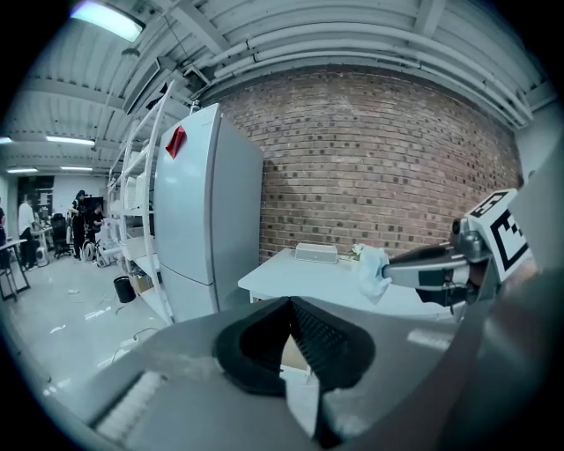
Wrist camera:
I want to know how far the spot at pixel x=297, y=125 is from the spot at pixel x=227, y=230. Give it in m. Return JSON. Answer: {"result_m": 0.94}
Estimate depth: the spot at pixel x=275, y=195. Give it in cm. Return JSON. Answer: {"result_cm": 101}
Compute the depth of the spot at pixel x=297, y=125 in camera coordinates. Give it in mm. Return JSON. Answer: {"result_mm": 890}
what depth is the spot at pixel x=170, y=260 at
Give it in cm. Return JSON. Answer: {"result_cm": 59}
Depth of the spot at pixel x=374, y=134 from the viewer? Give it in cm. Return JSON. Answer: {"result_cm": 73}
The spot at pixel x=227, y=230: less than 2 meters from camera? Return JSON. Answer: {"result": true}
